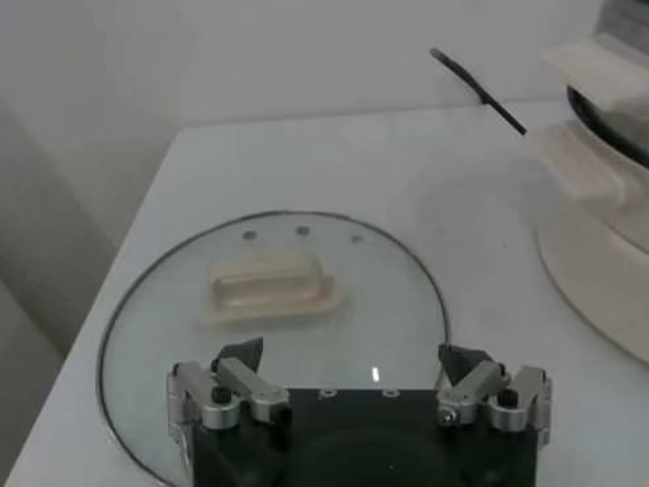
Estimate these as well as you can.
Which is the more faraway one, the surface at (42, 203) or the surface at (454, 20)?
The surface at (42, 203)

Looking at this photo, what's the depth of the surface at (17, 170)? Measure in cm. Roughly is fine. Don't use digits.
Sixty-seven centimetres

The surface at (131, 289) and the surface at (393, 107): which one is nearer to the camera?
The surface at (131, 289)

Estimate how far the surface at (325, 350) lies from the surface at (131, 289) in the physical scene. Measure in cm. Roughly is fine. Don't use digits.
Twenty centimetres

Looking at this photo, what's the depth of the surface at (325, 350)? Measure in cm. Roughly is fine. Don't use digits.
Thirty-four centimetres

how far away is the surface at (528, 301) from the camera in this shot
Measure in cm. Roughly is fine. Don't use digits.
Thirty-seven centimetres

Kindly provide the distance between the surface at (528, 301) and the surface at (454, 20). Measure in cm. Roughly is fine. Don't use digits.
Thirty-nine centimetres

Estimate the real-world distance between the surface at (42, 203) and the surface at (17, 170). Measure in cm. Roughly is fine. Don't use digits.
Six centimetres

